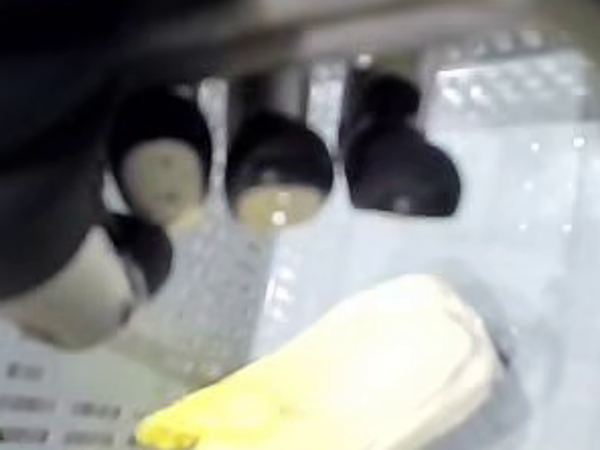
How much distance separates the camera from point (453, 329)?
That's 30.1 cm.

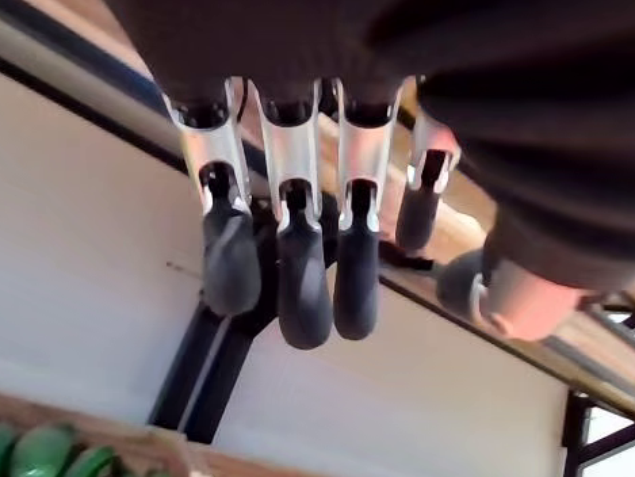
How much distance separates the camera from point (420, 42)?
That's 7.3 cm.

